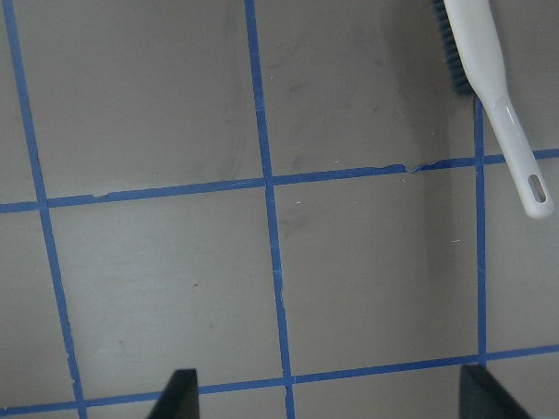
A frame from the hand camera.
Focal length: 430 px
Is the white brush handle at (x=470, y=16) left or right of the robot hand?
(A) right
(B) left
A
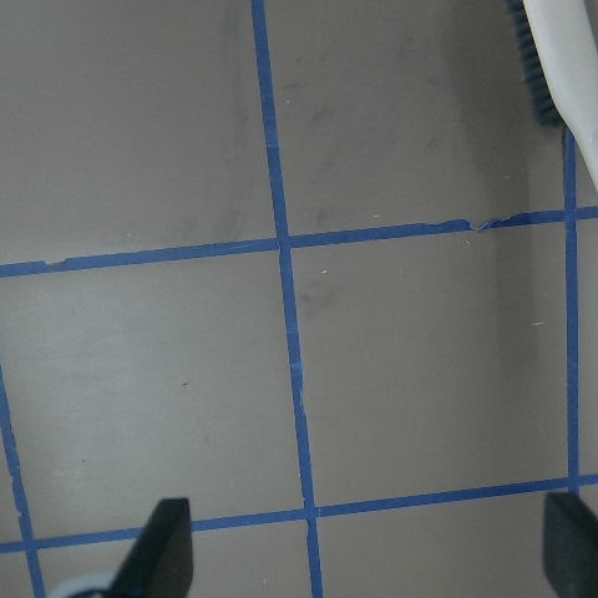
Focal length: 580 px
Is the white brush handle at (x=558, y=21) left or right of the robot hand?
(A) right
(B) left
A
